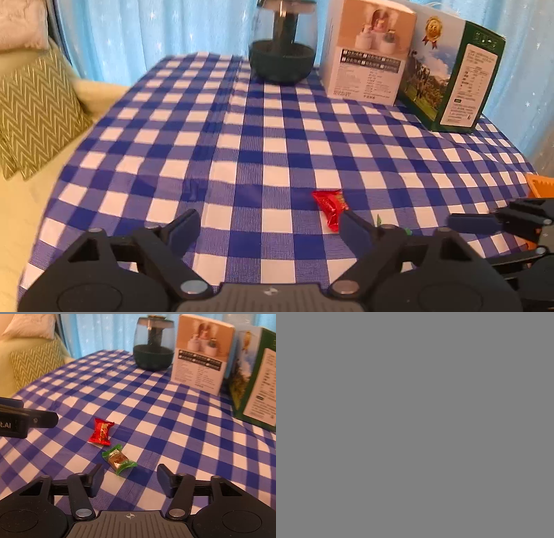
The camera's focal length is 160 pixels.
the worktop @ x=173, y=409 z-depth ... 30.7 cm
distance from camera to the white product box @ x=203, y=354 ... 32.7 cm
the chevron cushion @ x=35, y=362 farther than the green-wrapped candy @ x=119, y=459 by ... 67.2 cm
